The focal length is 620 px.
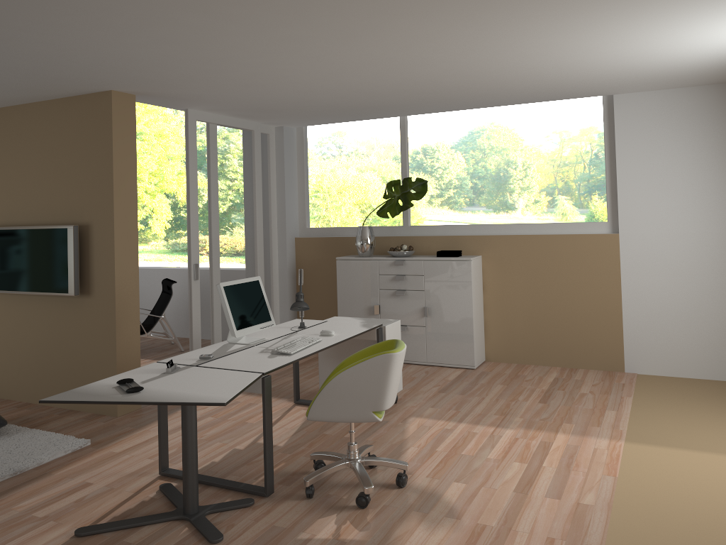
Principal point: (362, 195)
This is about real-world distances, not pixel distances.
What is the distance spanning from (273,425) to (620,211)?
12.1 ft

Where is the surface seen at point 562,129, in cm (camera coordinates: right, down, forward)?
(200, -66, 626)

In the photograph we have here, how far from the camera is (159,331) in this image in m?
8.43

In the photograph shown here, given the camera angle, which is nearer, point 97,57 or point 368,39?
point 368,39

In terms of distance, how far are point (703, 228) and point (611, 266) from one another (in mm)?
860

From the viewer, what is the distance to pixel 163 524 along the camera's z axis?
320 centimetres

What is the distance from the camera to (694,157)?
222 inches

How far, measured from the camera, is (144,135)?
1458 cm

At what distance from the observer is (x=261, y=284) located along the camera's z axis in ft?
15.1

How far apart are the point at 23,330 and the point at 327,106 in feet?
11.2

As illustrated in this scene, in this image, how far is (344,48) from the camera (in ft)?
13.1

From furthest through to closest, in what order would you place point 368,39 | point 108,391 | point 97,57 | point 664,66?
point 664,66 > point 97,57 > point 368,39 > point 108,391

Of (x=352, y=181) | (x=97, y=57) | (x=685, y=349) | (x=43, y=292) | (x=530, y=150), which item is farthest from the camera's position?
(x=352, y=181)

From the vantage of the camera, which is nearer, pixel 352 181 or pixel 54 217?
pixel 54 217

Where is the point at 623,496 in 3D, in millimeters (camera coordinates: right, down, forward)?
(1407, 1624, 3369)

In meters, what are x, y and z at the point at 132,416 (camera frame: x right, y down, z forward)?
(-1.84, 1.77, 4.98)

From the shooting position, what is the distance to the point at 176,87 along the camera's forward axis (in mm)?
5044

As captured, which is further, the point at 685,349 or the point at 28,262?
the point at 685,349

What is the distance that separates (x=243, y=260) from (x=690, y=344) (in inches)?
175

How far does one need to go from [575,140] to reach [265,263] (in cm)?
363

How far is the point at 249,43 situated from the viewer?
3.83 meters

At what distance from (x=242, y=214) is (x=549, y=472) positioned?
415 centimetres

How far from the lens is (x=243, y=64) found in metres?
4.34
